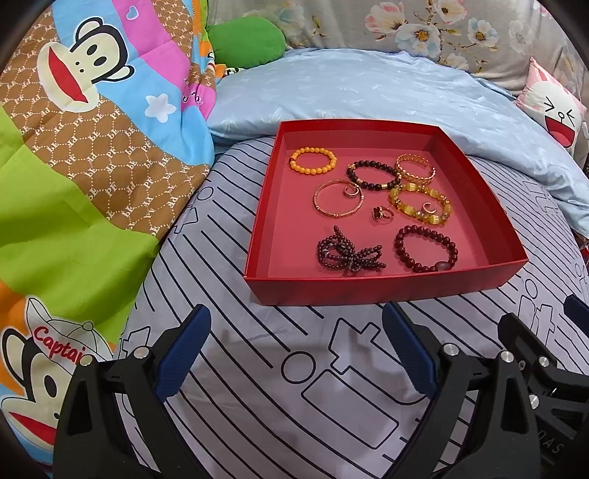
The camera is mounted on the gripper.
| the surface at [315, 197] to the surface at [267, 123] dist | 6.9 inches |
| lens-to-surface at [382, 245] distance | 8.0 inches |
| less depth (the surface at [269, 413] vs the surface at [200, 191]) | The surface at [269, 413] |
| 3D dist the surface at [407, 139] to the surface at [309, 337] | 11.8 inches |
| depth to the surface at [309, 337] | 6.4 inches |
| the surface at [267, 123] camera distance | 12.9 inches |
